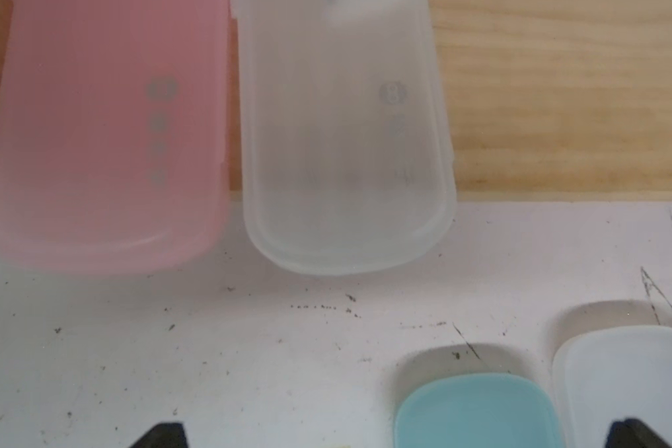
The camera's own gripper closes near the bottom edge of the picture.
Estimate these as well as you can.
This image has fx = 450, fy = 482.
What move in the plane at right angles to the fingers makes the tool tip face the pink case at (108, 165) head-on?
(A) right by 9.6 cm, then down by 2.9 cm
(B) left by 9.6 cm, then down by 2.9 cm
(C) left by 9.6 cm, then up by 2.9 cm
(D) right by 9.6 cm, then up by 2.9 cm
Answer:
(C) left by 9.6 cm, then up by 2.9 cm
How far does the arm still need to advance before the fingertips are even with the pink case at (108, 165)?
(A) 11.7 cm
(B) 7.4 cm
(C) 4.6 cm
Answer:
(B) 7.4 cm
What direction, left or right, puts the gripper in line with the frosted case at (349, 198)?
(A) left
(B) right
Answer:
(A) left
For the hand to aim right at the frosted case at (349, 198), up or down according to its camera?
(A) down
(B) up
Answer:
(B) up
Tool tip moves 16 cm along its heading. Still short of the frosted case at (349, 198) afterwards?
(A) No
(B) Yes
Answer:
(A) No
